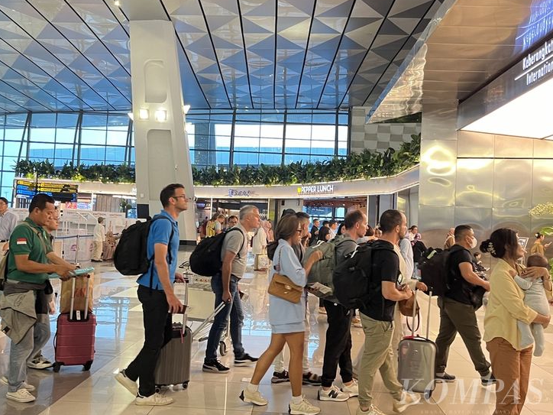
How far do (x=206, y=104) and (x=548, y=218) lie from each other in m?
19.3

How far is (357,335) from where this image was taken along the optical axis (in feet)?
23.2

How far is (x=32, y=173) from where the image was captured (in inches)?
1157

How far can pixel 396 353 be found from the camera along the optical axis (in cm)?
565

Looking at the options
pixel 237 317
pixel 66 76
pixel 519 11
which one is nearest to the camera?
pixel 237 317

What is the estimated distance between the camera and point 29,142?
3150cm

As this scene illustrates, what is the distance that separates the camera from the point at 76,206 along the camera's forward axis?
2469cm

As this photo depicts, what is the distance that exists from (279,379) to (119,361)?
156 centimetres

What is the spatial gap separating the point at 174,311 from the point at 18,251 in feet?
4.05

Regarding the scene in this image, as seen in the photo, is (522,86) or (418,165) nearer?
(522,86)

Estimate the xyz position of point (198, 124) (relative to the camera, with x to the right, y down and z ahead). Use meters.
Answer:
(-4.35, -4.64, 30.89)

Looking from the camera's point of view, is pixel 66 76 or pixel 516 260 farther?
pixel 66 76

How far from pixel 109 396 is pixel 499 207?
11004 mm

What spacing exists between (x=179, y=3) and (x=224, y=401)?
38.7ft

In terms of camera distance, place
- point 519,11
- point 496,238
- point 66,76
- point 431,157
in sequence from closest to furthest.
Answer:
point 496,238 → point 519,11 → point 431,157 → point 66,76

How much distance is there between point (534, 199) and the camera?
42.4 feet

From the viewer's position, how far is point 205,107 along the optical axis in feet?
96.9

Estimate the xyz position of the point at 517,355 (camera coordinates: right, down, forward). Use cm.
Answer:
(146, 89, 338)

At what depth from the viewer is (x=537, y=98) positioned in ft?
31.6

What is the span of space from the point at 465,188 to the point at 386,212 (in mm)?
9746

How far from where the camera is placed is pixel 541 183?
12959mm

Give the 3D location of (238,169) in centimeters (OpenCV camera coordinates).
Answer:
(-194, -197, 2855)

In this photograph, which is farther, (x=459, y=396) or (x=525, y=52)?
(x=525, y=52)
